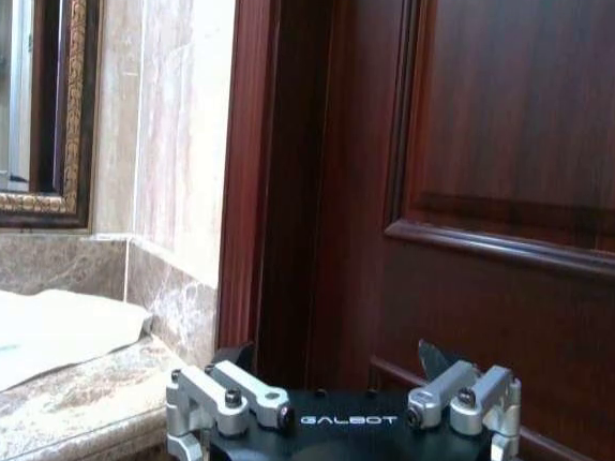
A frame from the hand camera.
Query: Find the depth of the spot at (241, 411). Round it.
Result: 13 centimetres
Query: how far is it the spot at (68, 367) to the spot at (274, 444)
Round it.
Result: 53 centimetres
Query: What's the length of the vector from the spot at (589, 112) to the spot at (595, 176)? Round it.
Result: 4 centimetres
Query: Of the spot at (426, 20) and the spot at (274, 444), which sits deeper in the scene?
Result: The spot at (426, 20)
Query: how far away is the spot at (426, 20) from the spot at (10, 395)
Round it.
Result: 62 centimetres
